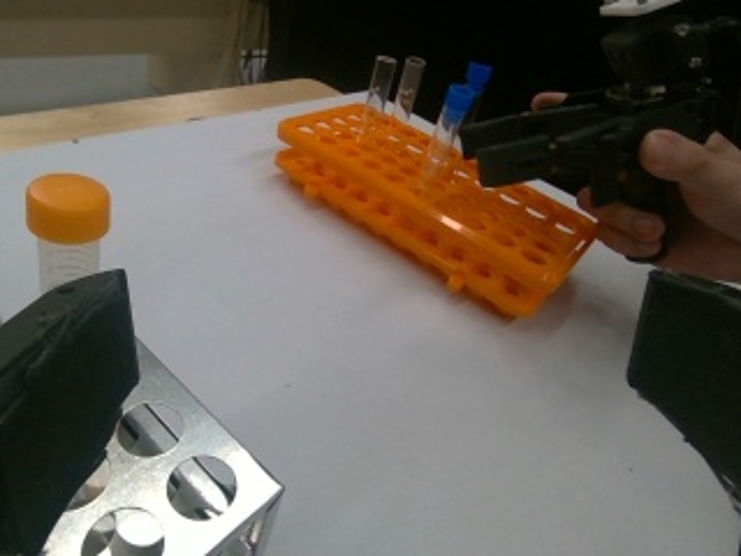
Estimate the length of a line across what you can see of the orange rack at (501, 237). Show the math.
Real size ≈ 23.8 cm
Opposite edges: (279, 130), (566, 277)
Size in the image = √((566 − 279)² + (277 − 130)²) = 322 px
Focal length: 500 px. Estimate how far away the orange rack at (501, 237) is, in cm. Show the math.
Depth = focal length × real size / size in the image = 500 × 23.8 / 322 = 37.0 cm
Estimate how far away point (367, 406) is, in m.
0.265
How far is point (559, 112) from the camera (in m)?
0.322
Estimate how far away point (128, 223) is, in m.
0.339
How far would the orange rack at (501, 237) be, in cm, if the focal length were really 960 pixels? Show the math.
Depth = focal length × real size / size in the image = 960 × 23.8 / 322 = 71.0 cm
